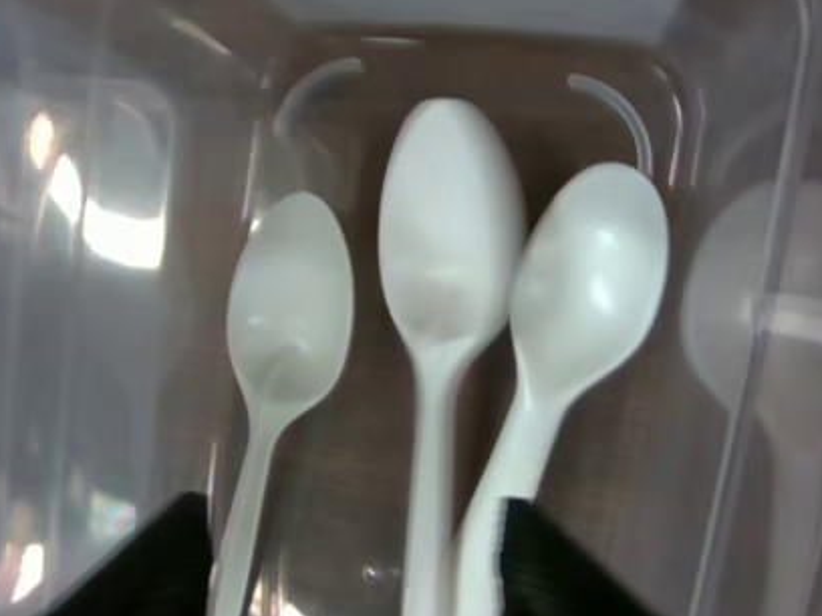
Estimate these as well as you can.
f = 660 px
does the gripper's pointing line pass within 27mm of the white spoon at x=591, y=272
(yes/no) no
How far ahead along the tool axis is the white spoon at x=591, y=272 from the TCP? 7.4cm.
